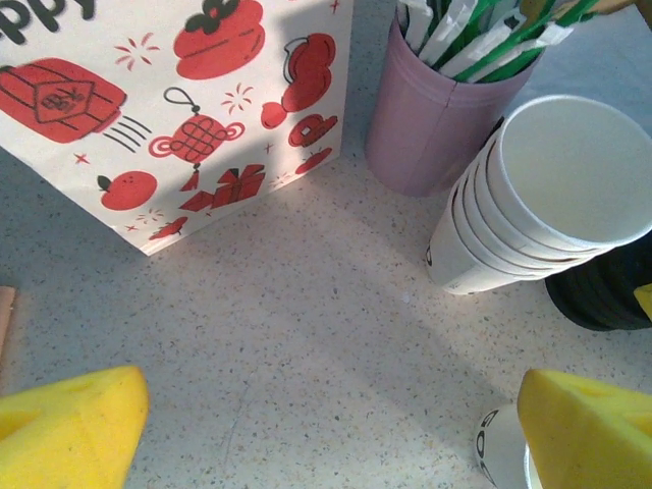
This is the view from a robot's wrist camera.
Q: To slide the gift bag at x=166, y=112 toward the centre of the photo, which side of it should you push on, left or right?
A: left
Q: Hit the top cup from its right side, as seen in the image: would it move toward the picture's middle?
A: yes
